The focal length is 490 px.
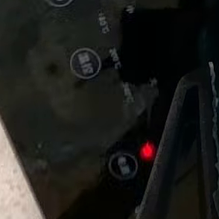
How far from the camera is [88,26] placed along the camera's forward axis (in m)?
0.23

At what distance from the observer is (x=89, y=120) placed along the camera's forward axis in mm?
242

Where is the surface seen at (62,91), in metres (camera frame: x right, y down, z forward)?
(-0.021, -0.009, 0.238)

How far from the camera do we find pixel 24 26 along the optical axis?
0.23 meters

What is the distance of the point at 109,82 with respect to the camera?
23.5 centimetres

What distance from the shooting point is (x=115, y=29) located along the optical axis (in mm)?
226

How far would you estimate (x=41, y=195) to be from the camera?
25.7 cm

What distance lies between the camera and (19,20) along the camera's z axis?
0.750 ft

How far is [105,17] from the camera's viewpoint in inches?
8.85

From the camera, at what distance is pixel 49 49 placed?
232 mm
